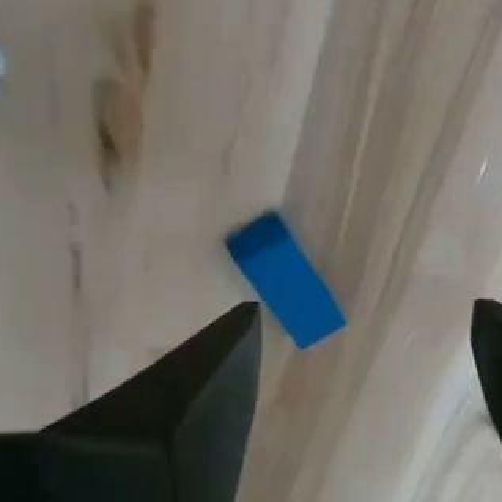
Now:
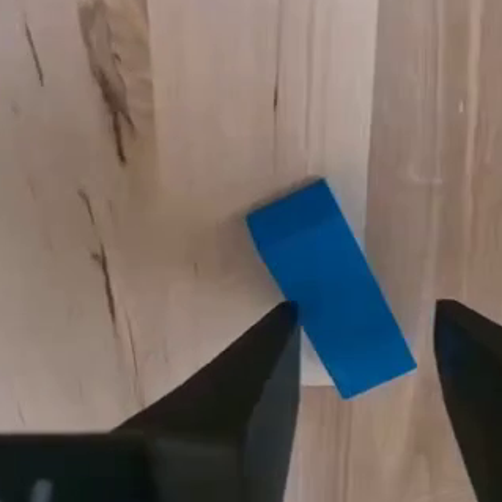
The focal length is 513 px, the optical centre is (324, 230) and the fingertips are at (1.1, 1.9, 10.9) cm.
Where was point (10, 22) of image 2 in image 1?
[41, 84]
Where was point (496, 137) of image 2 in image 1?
[368, 191]
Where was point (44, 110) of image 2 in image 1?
[53, 150]
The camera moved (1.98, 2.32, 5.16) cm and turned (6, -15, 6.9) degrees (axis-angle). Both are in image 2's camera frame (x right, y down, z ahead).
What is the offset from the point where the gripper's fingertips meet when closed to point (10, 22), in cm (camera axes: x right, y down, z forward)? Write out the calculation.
Same point in image 1: (41, 84)
Lens distortion: small
Without the rotation = (41, 84) rotated by (-6, 15, -6.9) degrees = (191, 175)
Parallax in x = 191 − 10 = 181 px
Pixels from centre = 191 − 324 = -133 px
Depth = (focal length × move right − pixels from centre × move ahead) ÷ parallax = (513 × 1.98 − (-133) × 5.16) ÷ 181 = (1015.74 − (-686.28)) ÷ 181 = 1702.02 ÷ 181 = 9.4 cm
Right of the camera = (x − centre x) × depth ÷ focal length = (10 − 324) × 9.4 ÷ 513 = -5.8 cm
Down from the camera = (y − centre y) × depth ÷ focal length = (22 − 230) × 9.4 ÷ 513 = -3.8 cm
From the fingertips = (right, down, depth) − fingertips = (-5.8, -3.8, 9.4) − (1.1, 1.9, 10.9) = (-6.9, -5.7, -1.5) cm
If I closed now, would that point be between the fingertips? no
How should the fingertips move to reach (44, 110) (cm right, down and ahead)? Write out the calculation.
Same point in image 1: (53, 150)
Lens distortion: small
Without the rotation = (53, 150) rotated by (-6, 15, -6.9) degrees = (205, 232)
Parallax in x = 205 − 44 = 161 px
Pixels from centre = 205 − 324 = -119 px
Depth = (focal length × move right − pixels from centre × move ahead) ÷ parallax = (513 × 1.98 − (-119) × 5.16) ÷ 161 = (1015.74 − (-614.04)) ÷ 161 = 1629.78 ÷ 161 = 10.1 cm
Right of the camera = (x − centre x) × depth ÷ focal length = (44 − 324) × 10.1 ÷ 513 = -5.5 cm
Down from the camera = (y − centre y) × depth ÷ focal length = (110 − 230) × 10.1 ÷ 513 = -2.4 cm
From the fingertips = (right, down, depth) − fingertips = (-5.5, -2.4, 10.1) − (1.1, 1.9, 10.9) = (-6.6, -4.3, -0.8) cm
If I closed now, would that point be between the fingertips? no
